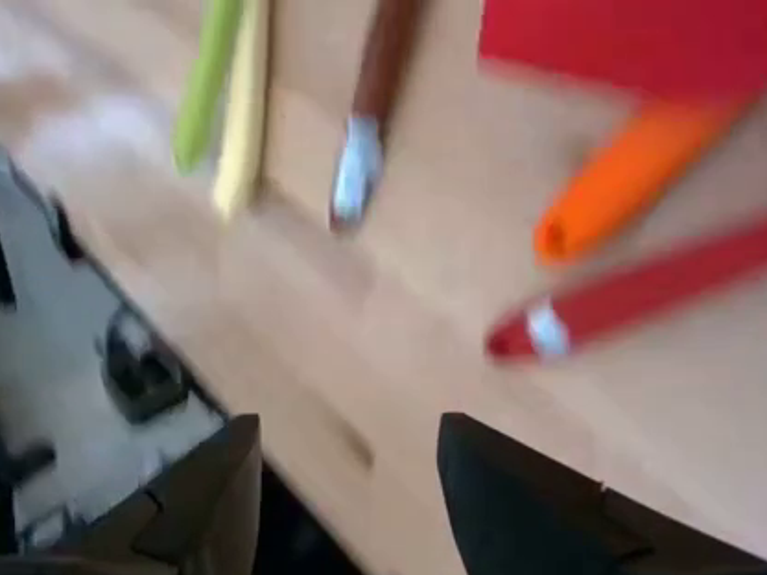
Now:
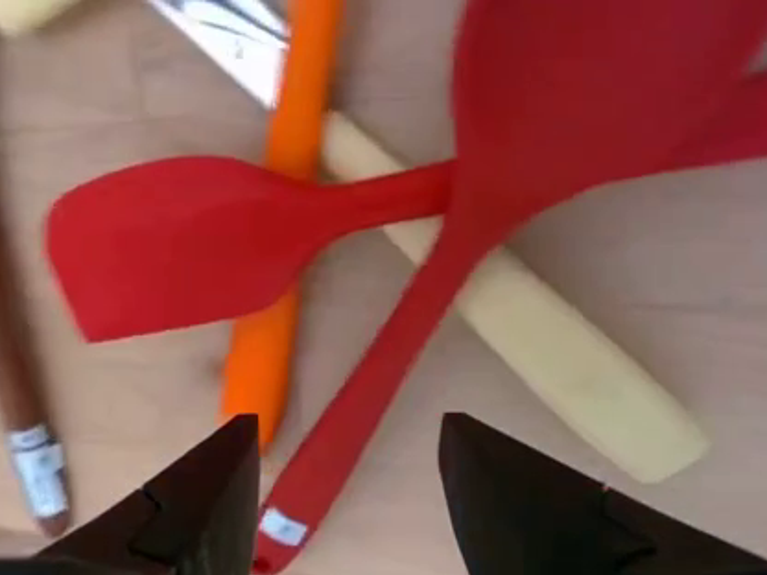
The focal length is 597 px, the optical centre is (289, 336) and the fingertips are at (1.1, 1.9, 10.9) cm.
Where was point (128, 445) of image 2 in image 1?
[441, 180]
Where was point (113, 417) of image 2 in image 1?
[444, 147]
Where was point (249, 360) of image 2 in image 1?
[614, 171]
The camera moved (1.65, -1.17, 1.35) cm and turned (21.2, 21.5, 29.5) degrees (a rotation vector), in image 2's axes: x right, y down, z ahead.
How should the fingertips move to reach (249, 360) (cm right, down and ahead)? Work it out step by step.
In image 1: (614, 171)
Lens distortion: small
Without the rotation = (614, 171) rotated by (-21.2, -21.5, -29.5) degrees = (309, 329)
Parallax in x = 309 − 249 = 60 px
Pixels from centre = 309 − 289 = 20 px
Depth = (focal length × move right − pixels from centre × move ahead) / parallax = (597 × 1.65 − 20 × 1.35) / 60 = (985.05 − 27) / 60 = 958.05 / 60 = 16.0 cm
Right of the camera = (x − centre x) × depth / focal length = (249 − 289) × 16.0 / 597 = -1.1 cm
Down from the camera = (y − centre y) × depth / focal length = (360 − 336) × 16.0 / 597 = 0.6 cm
From the fingertips = (right, down, depth) − fingertips = (-1.1, 0.6, 16.0) − (1.1, 1.9, 10.9) = (-2.2, -1.3, 5.1) cm
Between the fingers? no
